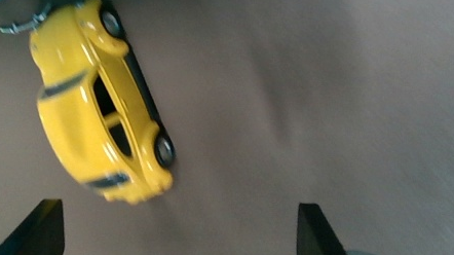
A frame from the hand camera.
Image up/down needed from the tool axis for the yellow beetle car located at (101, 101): Up.
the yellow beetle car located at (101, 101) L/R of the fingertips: Left.
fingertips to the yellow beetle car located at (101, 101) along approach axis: 3 cm.
